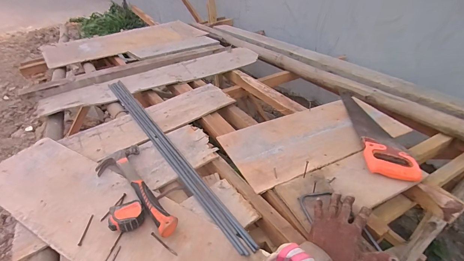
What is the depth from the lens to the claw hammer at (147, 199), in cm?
61.8
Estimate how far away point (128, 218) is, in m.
0.536
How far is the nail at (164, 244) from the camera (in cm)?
52.0
